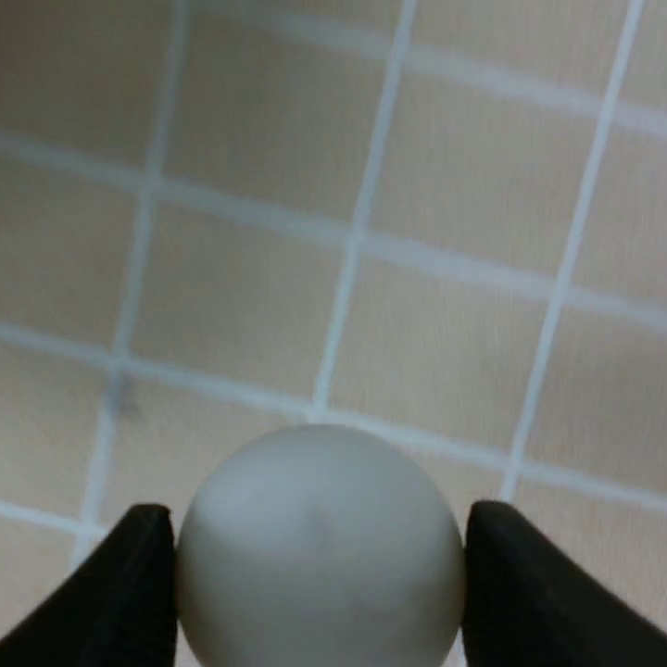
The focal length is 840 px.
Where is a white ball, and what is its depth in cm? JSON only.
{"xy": [319, 547], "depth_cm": 10.2}
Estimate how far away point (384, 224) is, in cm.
19.8
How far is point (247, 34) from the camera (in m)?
0.193
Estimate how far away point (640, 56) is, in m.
0.192
